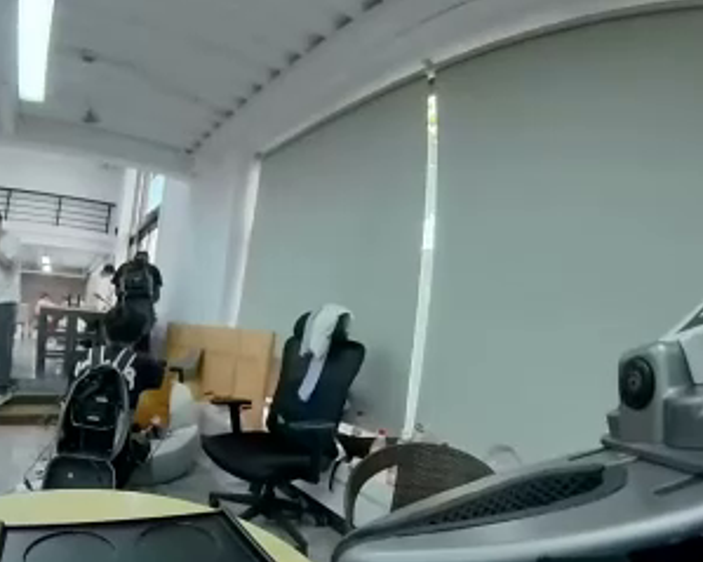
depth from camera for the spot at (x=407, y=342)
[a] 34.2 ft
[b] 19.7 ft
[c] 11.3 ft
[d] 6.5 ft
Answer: d
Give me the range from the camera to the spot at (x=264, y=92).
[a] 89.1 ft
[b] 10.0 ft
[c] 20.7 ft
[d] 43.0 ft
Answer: b
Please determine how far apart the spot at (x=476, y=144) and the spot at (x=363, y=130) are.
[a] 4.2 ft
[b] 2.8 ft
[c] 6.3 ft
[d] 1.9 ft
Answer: b
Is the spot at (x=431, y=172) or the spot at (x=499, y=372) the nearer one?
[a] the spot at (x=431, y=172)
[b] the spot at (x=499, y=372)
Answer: b
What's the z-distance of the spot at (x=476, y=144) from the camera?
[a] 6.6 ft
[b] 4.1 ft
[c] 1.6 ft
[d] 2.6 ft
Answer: a
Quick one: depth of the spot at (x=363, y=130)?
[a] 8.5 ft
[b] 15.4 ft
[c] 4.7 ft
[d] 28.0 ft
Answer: a
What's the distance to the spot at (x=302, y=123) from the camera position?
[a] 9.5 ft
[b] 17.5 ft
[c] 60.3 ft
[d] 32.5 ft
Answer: a
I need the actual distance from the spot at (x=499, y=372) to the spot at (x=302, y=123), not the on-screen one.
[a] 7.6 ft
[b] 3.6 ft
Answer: a
